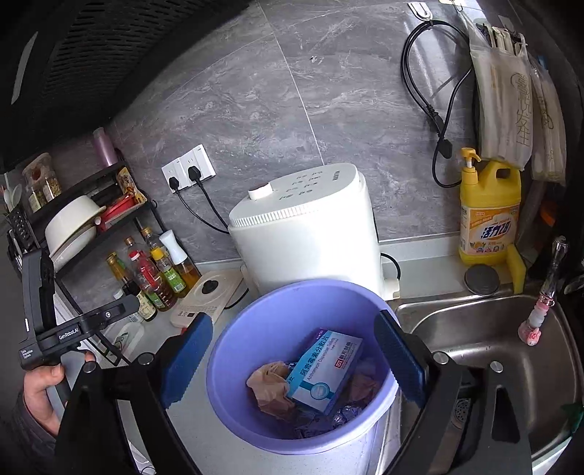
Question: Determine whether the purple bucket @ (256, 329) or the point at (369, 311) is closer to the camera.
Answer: That would be the point at (369, 311).

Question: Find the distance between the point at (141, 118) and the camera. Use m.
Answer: Depth: 0.464 m.

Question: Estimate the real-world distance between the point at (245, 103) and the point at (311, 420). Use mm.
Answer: approx 557 mm

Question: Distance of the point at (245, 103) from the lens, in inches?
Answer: The camera is 15.5 in from the point at (245, 103).

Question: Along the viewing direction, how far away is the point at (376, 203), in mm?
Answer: 445 mm from the camera.

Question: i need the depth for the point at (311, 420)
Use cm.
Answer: Roughly 20.9 cm from the viewpoint.

